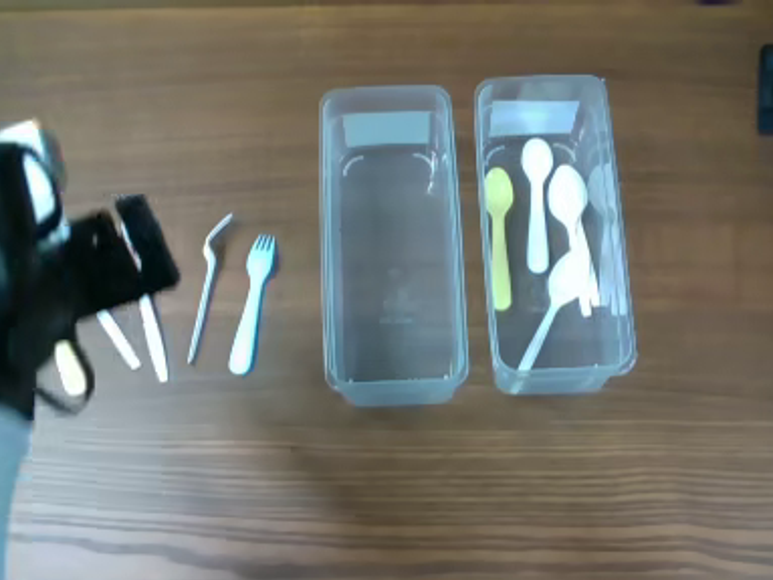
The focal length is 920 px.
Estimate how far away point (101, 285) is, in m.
0.61
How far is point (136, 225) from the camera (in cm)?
62.3
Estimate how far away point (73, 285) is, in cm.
56.7
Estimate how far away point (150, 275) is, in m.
0.63
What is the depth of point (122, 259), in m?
0.60
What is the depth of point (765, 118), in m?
0.72
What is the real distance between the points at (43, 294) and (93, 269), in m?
0.08
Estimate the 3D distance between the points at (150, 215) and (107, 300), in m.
0.06
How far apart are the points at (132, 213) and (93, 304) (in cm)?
6.6
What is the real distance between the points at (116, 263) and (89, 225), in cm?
2.9
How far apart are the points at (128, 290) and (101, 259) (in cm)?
2.5
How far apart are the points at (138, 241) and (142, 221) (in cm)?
1.4
